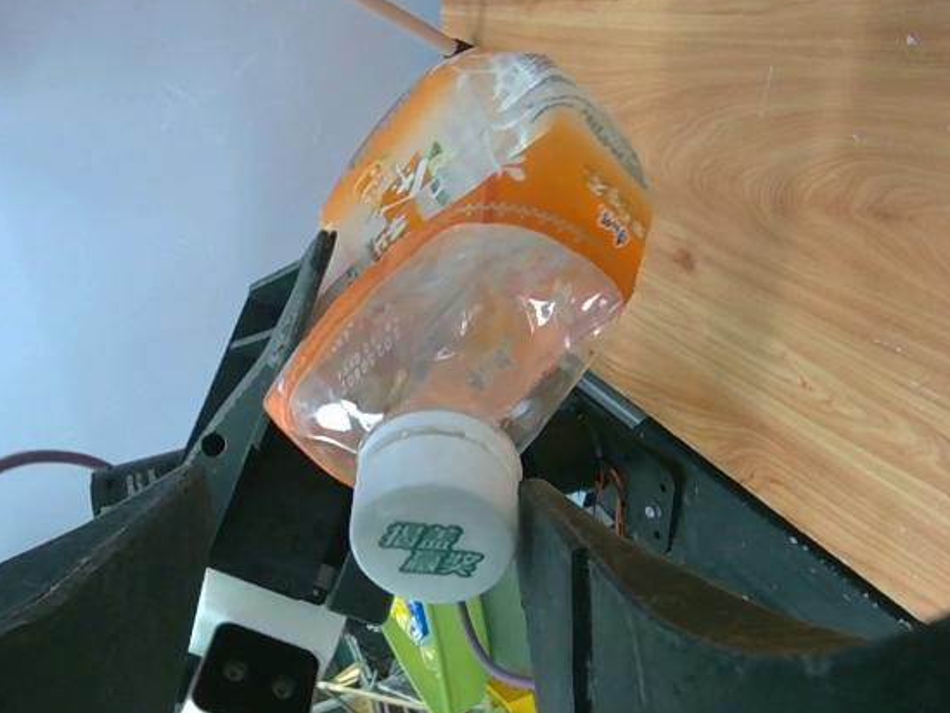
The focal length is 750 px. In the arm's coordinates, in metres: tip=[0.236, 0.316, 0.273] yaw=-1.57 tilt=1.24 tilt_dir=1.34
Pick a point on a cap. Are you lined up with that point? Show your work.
Cap: pixel (436, 506)
Going straight down, the gripper lands: right of the picture
Error right in the picture: about 0.017 m, ignoring height (the point only appears left of the landing spot because of the viewpoint)
Error up in the picture: about 0.007 m
Picture right, in the arm's axes = (cos(yaw), sin(yaw)) = (cos(-1.57), sin(-1.57)) = (0.001, -1.000)
Picture up, in the arm's axes = (-sin(yaw), cos(yaw)) = (1.000, 0.001)
Move = error right * picture right + error up * picture up = 0.017 * (0.001, -1.000) + 0.007 * (1.000, 0.001) = (0.007, -0.017) m
Target = tip + move = (0.236, 0.316) + (0.007, -0.017) = (0.243, 0.299) m
Length of the move = sqrt(0.007^2 + (-0.017)^2) = 0.018 m
Lined up (within 0.02 m)? 0.018 < 0.02, so yes
